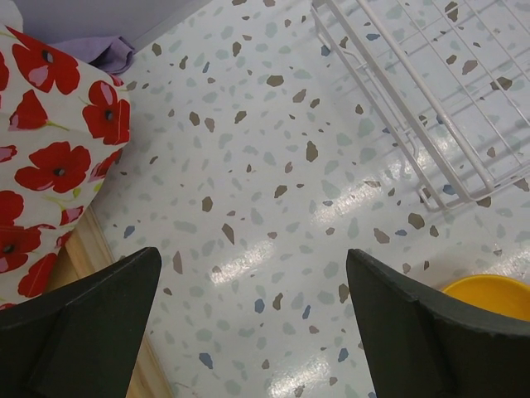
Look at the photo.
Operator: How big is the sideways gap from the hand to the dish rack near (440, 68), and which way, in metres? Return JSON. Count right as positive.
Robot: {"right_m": 0.205}
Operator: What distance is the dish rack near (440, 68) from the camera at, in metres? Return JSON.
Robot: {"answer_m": 0.364}
